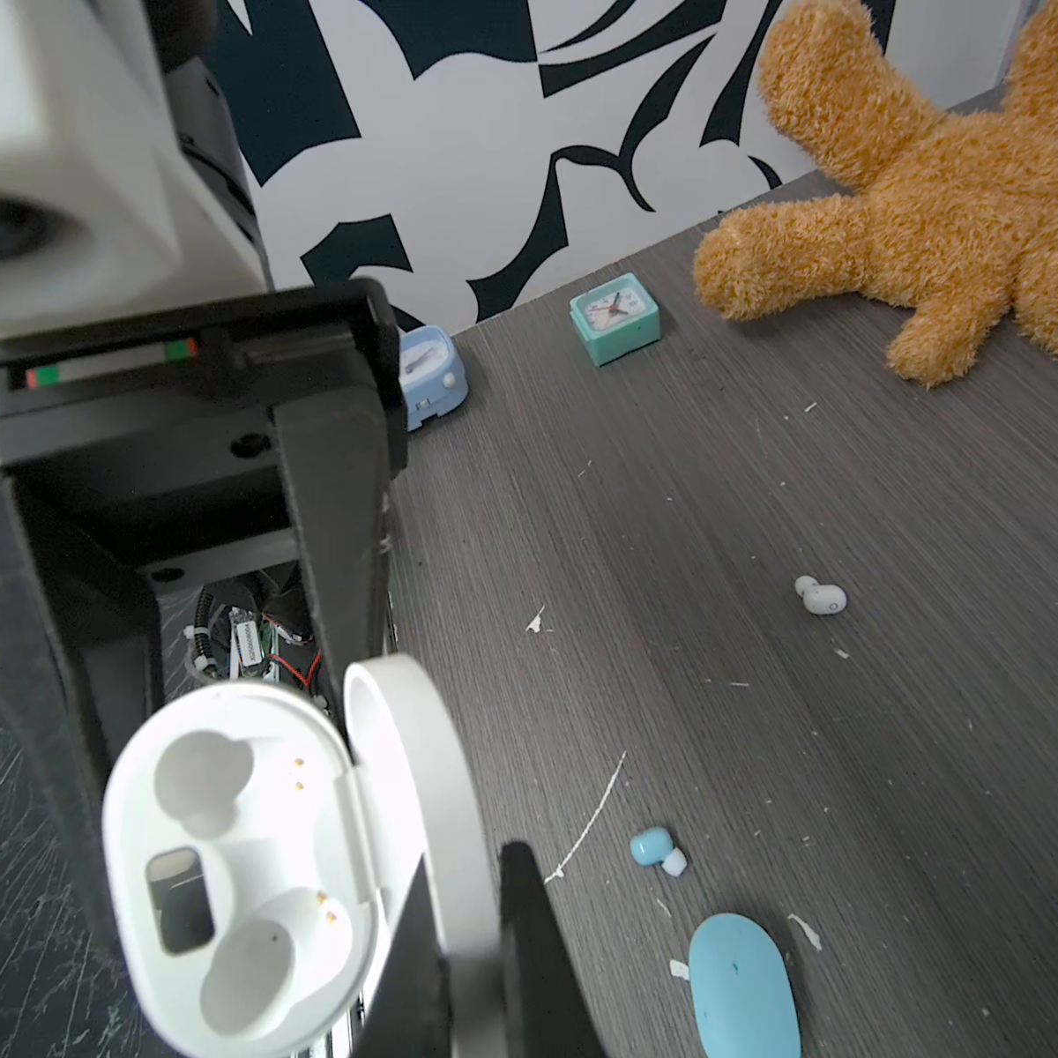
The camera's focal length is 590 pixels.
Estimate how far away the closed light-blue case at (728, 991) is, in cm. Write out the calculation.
Physical size ≈ 4.1 cm
Edge pixels: (691, 998), (789, 980)
Size in pixels = √((789 - 691)² + (998 - 980)²) = 100 px
Distance from the camera = focal length × physical size / size in pixels = 590 × 4.1 / 100 = 24.2 cm
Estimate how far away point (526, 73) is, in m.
0.52
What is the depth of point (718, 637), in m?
0.36
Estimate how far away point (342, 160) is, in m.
0.53
